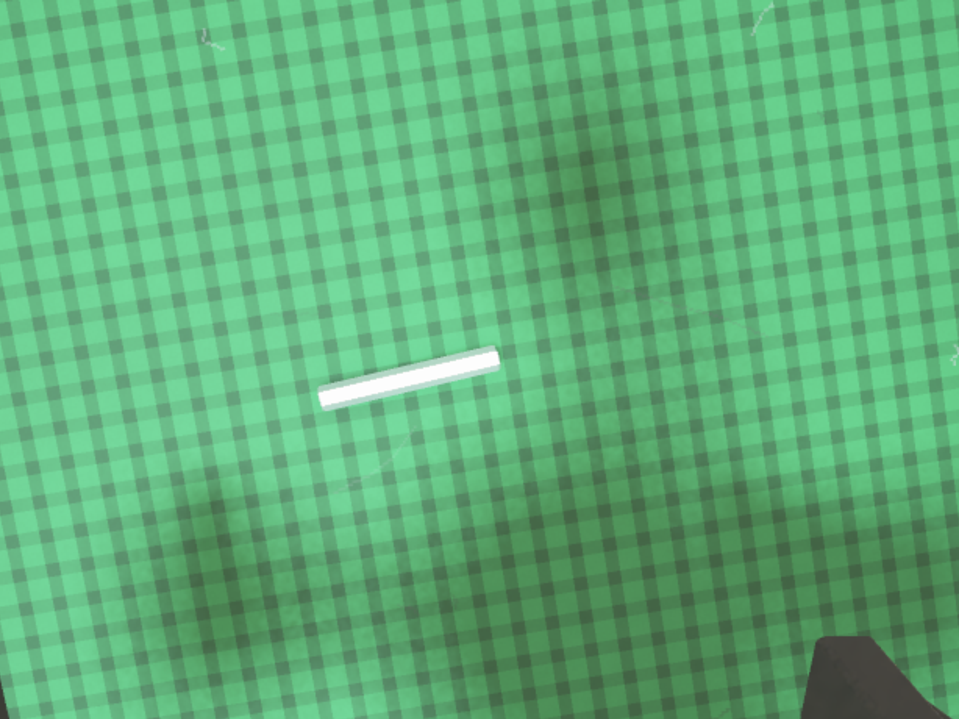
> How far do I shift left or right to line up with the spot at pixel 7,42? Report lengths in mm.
Left by 88 mm
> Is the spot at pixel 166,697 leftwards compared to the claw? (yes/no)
Yes
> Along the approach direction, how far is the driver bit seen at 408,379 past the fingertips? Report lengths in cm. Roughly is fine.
8 cm
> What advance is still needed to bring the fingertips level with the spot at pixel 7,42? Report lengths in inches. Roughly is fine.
4 in
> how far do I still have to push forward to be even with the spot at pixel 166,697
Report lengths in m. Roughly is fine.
0.07 m
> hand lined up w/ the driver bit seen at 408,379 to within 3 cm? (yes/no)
Yes
